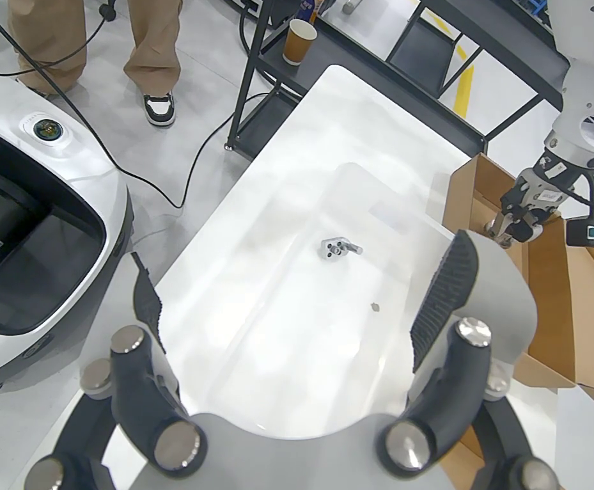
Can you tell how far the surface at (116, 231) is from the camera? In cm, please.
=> 62.5
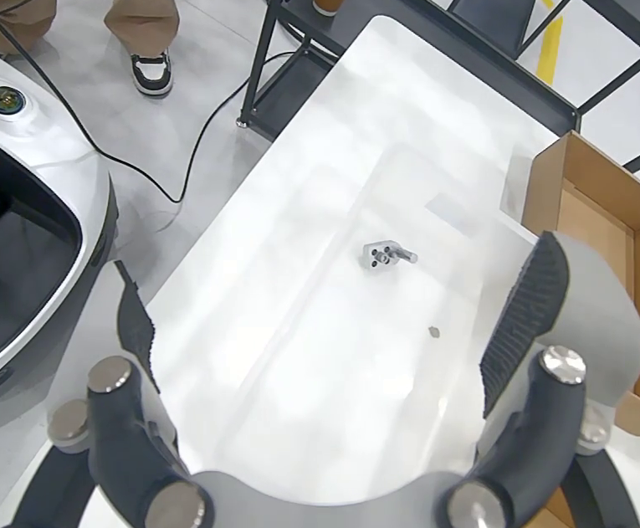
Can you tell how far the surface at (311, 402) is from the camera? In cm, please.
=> 33.9
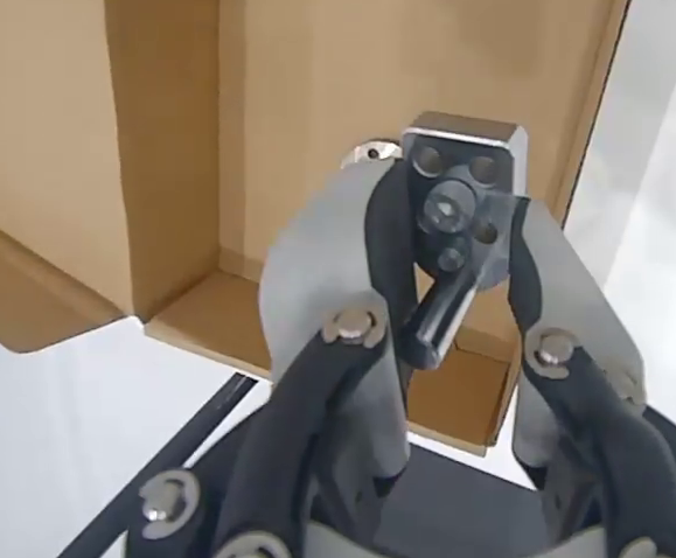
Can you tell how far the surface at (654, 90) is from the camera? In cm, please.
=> 22.7
